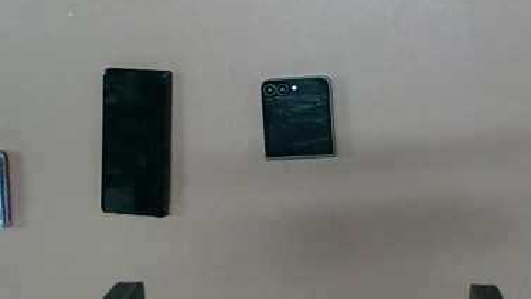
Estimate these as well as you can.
In the picture, if the long slim black phone at pixel <135, 94> slid a little to the left, would the sideways gap between the long slim black phone at pixel <135, 94> and the small squarish black phone at pixel <296, 101> widen? Answer: Yes
If the arm adds an item to the right end of the row formed by the small squarish black phone at pixel <296, 101> and the long slim black phone at pixel <135, 94>, which one does it go next to, the small squarish black phone at pixel <296, 101> or the long slim black phone at pixel <135, 94>? Answer: The small squarish black phone
